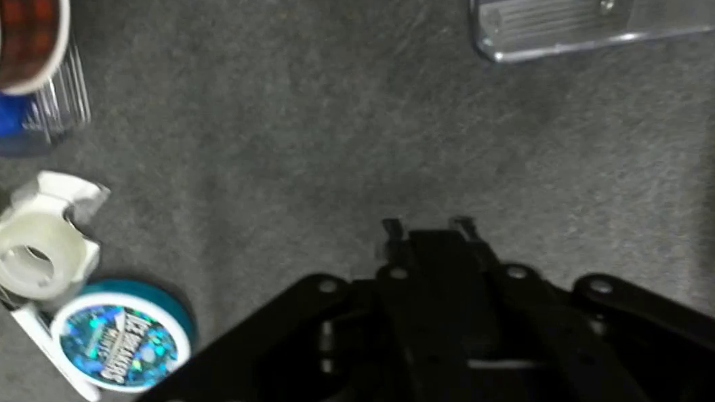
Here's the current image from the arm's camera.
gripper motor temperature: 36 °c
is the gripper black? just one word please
yes

How far do you reckon the mint tin at (120,339) is from the tape roll at (36,252) (centimetres)?
6.4 centimeters

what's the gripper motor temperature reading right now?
the gripper motor is reading 36 °c.

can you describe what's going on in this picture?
a black gripper reaches in from the bottom over a mostly empty dark grey surface. along the left side there are a white tape dispenser, a round container with a sparkly blue label, and something with a reddish plaid pattern. part of a clear tray shows at the top right.

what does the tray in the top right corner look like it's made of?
clear plastic

Which is nearer to the camera, would you say: the mint tin at (120,339) or the surface at (197,8)?
the surface at (197,8)

